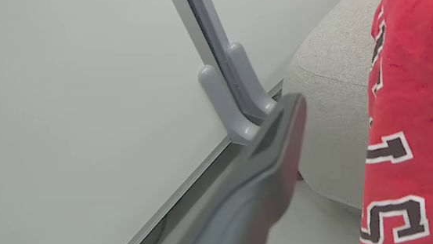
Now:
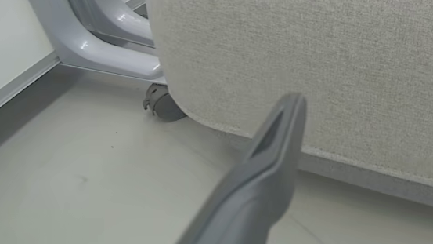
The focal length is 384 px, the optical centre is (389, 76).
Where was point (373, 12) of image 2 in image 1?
hidden
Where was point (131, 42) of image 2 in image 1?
hidden
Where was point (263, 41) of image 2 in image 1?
[348, 154]
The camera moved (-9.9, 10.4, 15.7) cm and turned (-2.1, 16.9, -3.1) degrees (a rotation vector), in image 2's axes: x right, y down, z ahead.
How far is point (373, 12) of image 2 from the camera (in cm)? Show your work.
In image 1: hidden, so can't triangulate
Estimated depth ≈ 27.1 cm
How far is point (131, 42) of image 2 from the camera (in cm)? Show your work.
In image 1: hidden, so can't triangulate
Estimated depth ≈ 58.2 cm
